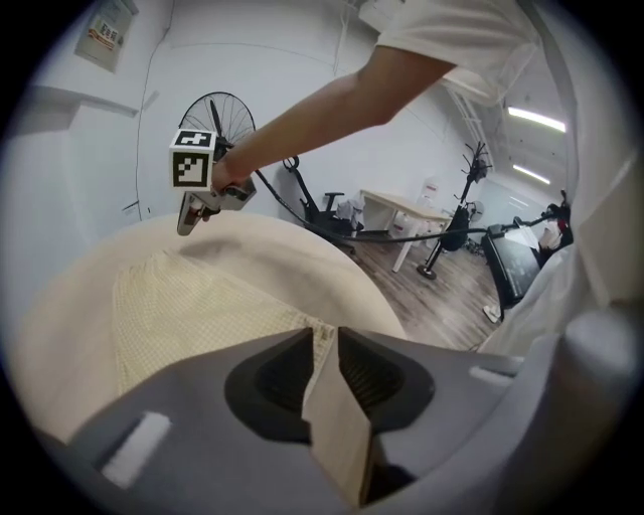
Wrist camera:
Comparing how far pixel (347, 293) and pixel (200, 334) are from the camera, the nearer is pixel (200, 334).
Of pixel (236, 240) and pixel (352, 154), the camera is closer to pixel (236, 240).
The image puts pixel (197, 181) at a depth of 168 millimetres.
